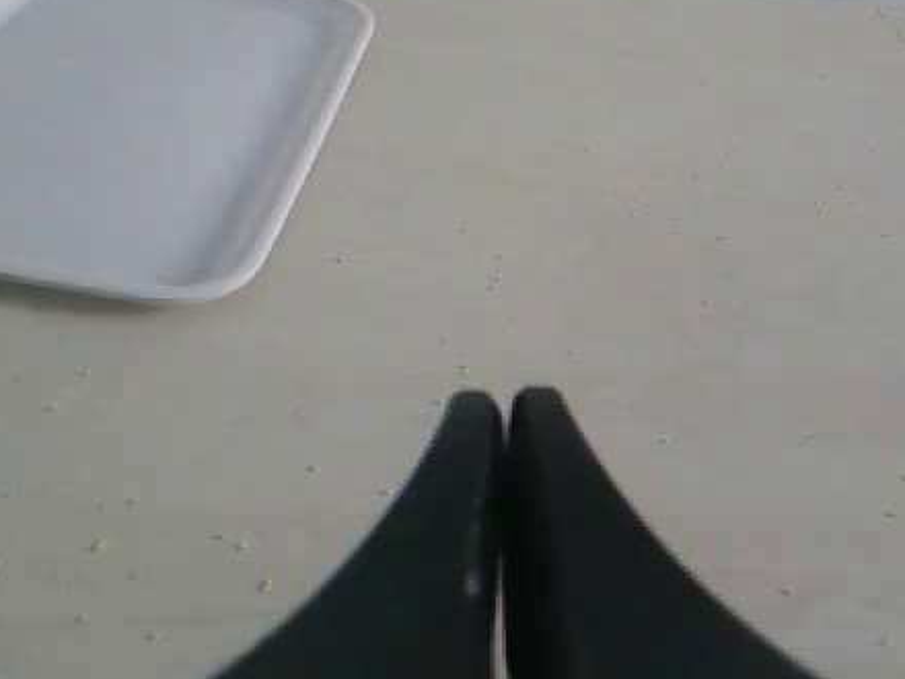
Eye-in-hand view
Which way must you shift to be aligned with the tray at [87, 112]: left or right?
left
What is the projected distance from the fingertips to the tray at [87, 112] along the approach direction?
34.4 cm
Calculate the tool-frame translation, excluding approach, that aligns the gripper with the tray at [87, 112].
left 18.8 cm; down 5.5 cm
